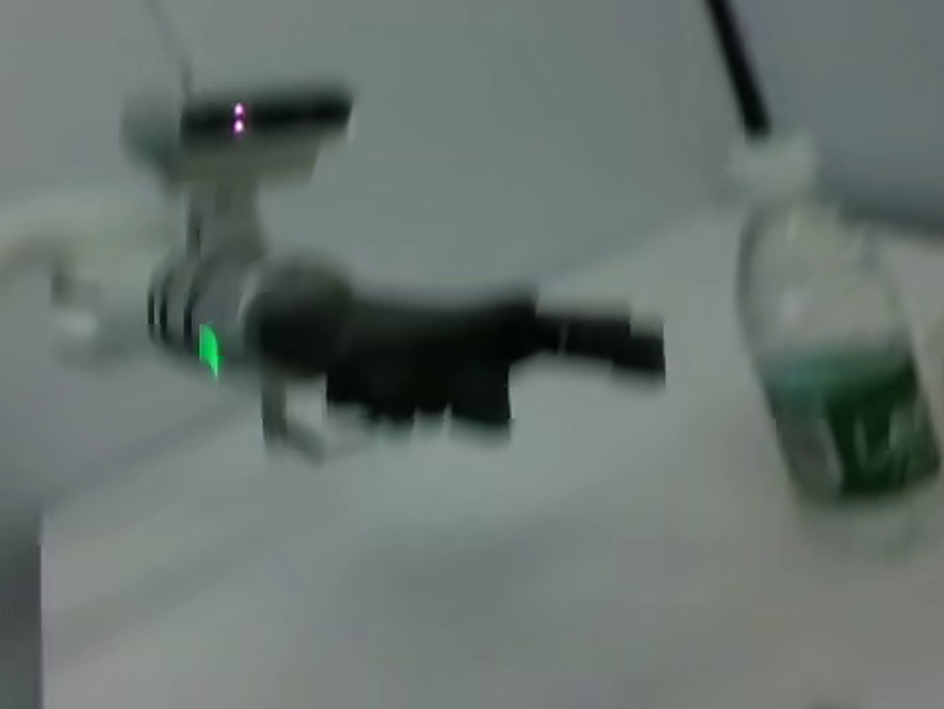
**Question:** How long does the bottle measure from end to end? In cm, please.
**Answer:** Around 17.1cm

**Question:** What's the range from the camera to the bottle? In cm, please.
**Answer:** Around 44.8cm

